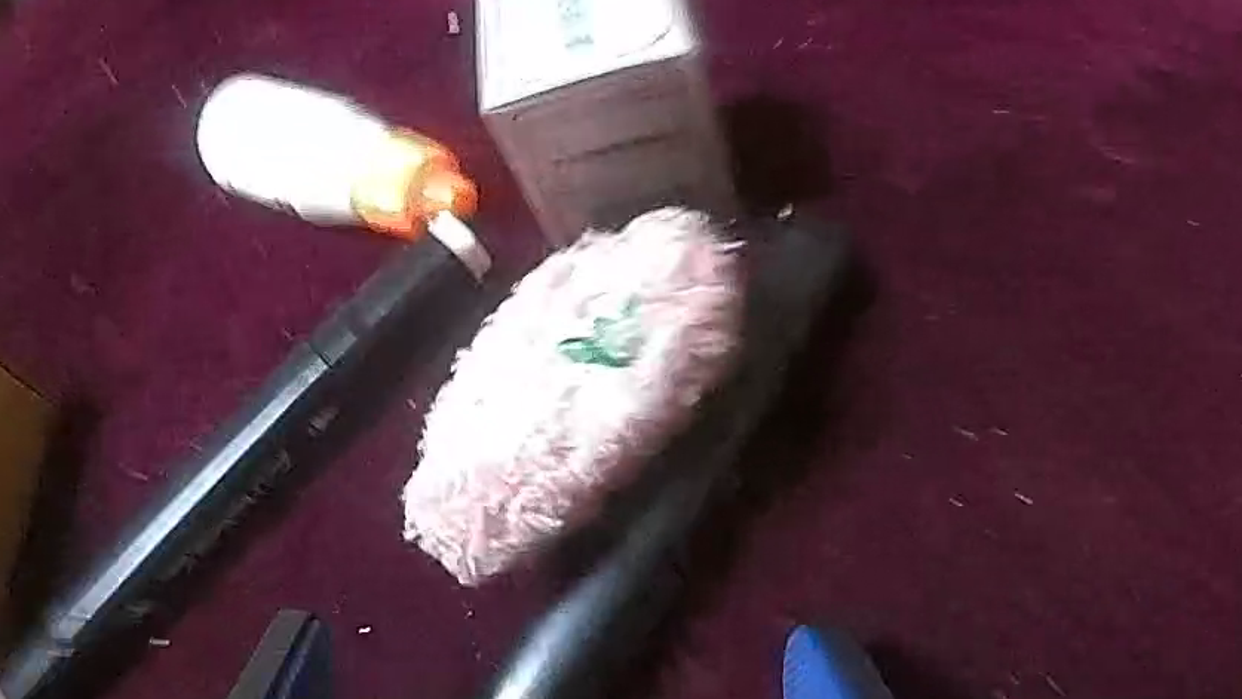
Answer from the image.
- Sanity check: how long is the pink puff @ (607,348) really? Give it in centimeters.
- ~6.0 cm
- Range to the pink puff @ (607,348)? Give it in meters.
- ~0.121 m
